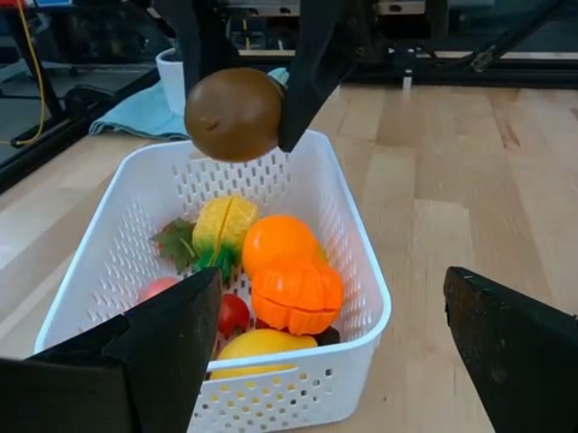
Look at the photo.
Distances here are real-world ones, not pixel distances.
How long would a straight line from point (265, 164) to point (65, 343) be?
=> ~24.7 centimetres
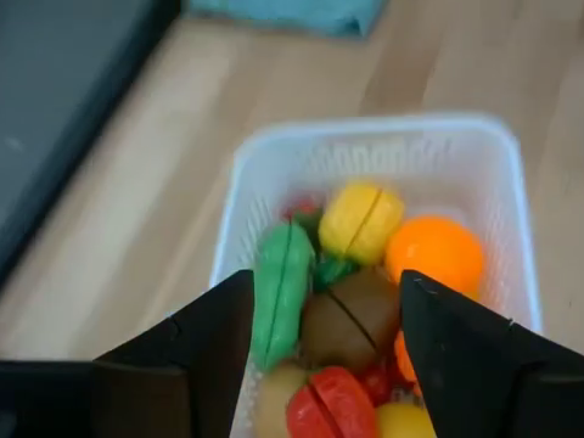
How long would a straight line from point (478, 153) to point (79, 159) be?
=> ~34.9 centimetres
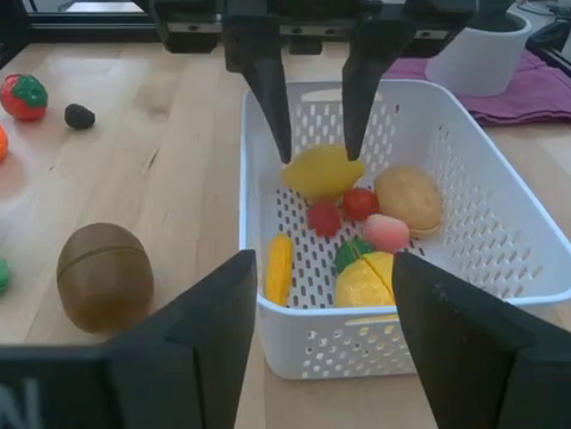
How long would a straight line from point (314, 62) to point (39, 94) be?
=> ~33.0 centimetres
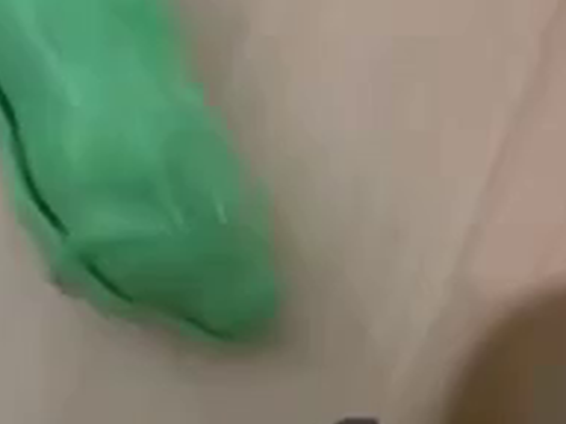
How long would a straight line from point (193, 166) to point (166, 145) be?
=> ~0.4 centimetres
